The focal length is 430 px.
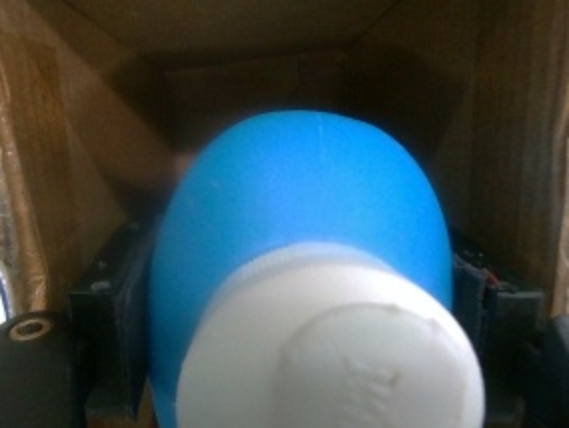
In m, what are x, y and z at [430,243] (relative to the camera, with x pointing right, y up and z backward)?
(0.024, -0.005, -0.076)

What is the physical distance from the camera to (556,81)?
0.077 meters

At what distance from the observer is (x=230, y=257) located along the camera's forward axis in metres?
0.066

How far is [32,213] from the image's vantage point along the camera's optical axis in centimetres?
7.4

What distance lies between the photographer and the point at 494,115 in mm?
95

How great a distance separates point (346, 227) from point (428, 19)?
0.081 metres

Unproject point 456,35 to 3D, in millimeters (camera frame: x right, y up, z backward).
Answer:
(41, 43, -109)

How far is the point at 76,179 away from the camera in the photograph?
95 millimetres

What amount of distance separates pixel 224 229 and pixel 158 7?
3.05 inches

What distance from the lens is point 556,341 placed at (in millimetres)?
67

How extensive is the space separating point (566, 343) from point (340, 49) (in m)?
0.185

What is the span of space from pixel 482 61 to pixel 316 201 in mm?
58

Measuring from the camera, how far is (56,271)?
0.069 metres

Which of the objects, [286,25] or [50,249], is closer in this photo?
[50,249]

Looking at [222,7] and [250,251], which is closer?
[250,251]

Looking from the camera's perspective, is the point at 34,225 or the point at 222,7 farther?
the point at 222,7

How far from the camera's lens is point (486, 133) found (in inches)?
3.89

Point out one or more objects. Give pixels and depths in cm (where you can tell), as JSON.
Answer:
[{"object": "white cap", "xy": [330, 369], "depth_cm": 5.3}, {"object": "blue bottle", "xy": [300, 247]}]
